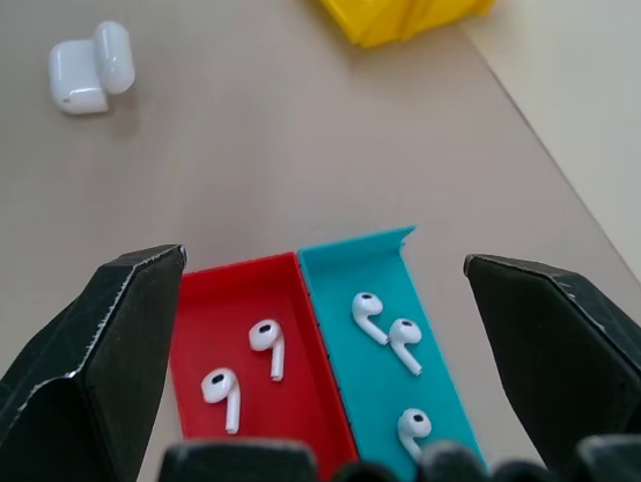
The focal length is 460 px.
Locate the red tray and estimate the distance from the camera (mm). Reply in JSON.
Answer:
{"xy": [205, 307], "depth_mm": 238}

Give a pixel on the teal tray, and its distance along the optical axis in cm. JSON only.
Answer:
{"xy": [377, 271], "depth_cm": 26.9}

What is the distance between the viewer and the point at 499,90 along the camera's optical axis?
36.0 cm

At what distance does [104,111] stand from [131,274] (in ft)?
0.806

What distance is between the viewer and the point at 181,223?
25.8 cm

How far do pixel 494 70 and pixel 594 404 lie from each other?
35.5 centimetres

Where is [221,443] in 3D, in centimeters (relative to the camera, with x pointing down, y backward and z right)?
(2.2, -4.9, -1.1)

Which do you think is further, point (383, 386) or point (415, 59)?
point (415, 59)

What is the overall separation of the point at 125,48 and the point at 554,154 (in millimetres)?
307

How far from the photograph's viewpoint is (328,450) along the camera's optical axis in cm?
22.2

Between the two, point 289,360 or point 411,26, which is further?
point 411,26

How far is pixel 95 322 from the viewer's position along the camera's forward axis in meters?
0.062

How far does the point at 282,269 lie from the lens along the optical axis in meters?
0.240

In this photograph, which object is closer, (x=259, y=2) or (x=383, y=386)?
(x=383, y=386)

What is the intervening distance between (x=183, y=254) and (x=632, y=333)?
0.084 meters

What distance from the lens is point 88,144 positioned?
0.873ft

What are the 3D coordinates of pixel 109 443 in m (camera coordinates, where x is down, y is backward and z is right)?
(0.028, -0.061, -0.029)

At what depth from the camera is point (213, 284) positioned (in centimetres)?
23.0

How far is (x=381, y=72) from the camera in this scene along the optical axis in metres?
0.341
